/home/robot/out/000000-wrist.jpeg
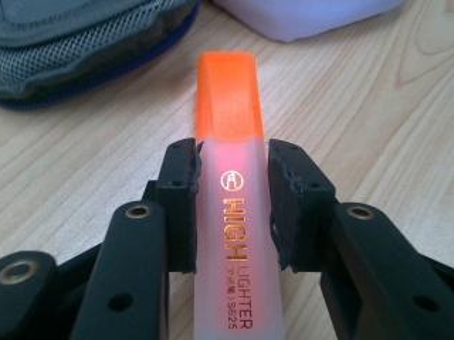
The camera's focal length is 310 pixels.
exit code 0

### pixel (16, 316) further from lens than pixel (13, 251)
no

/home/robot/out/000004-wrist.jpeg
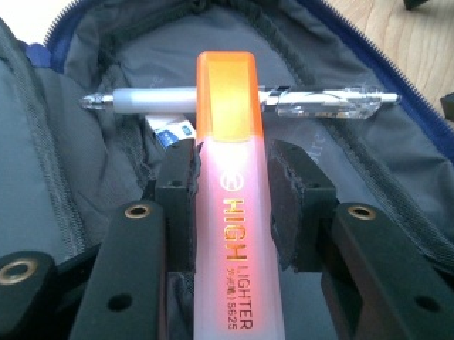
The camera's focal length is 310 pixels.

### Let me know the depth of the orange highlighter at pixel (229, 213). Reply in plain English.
I'd estimate 3.7 inches.

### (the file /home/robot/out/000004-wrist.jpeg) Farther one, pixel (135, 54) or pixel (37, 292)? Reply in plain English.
Pixel (135, 54), I'd say.

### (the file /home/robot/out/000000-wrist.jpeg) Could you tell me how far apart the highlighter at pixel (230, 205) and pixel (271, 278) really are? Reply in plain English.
About 0.9 inches, straight-line.

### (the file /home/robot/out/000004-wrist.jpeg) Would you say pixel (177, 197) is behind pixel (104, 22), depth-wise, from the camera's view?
no

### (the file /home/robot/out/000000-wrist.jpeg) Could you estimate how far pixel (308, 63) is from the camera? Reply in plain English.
The camera is 5.9 inches from pixel (308, 63).

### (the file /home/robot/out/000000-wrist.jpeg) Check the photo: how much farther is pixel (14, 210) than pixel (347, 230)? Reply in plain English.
I'd say 1.5 inches.

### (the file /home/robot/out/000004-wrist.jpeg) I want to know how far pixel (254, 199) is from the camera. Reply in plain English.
Its depth is about 3.8 inches.

